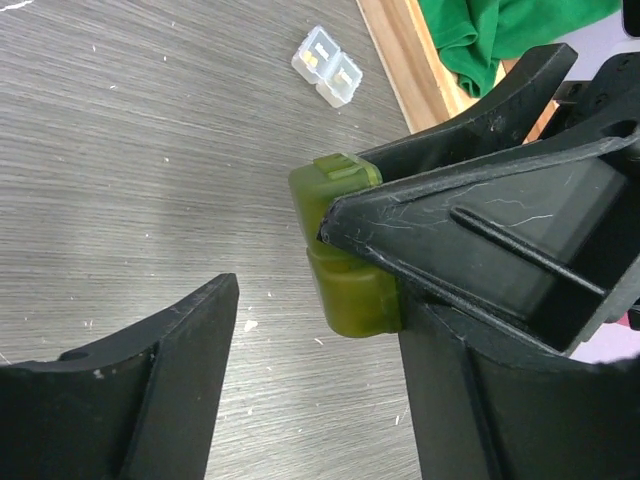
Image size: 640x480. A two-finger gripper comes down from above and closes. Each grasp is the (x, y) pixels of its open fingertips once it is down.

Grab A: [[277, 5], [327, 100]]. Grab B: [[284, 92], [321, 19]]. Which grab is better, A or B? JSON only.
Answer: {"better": "B", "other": "finger_hits_object"}

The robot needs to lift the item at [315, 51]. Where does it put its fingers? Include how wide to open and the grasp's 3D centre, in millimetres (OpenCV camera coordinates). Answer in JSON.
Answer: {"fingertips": [[298, 105], [339, 39]], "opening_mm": 86, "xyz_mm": [0, -147, 337]}

